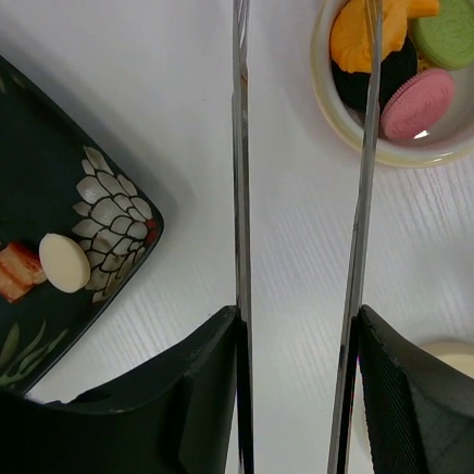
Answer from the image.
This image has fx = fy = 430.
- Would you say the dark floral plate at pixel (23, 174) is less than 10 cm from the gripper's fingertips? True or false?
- False
